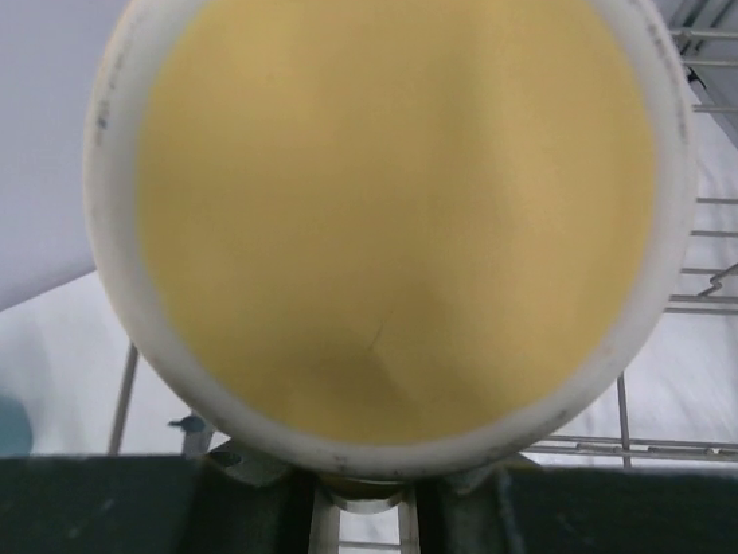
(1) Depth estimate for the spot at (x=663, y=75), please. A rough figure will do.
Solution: 7 cm
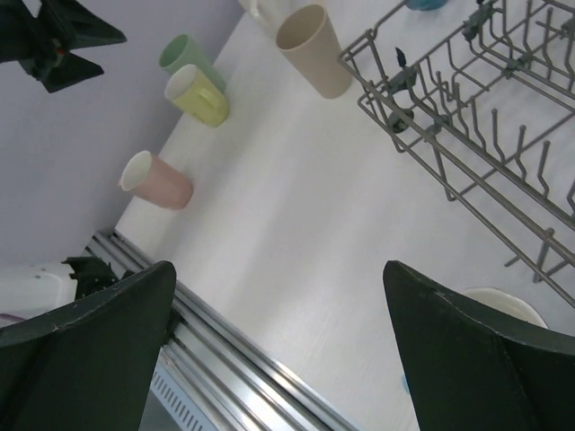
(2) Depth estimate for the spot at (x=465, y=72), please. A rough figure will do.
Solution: 48 cm
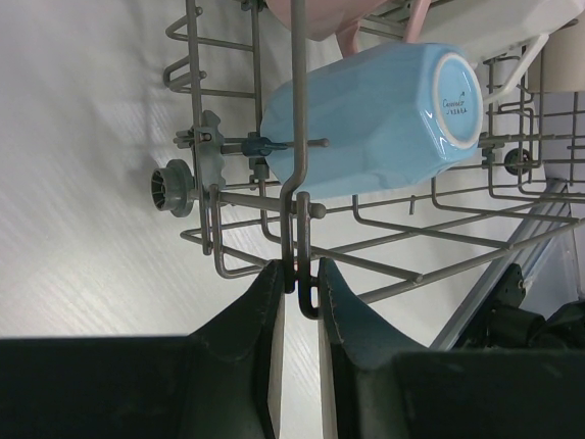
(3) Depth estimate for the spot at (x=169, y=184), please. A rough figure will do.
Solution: 24 cm
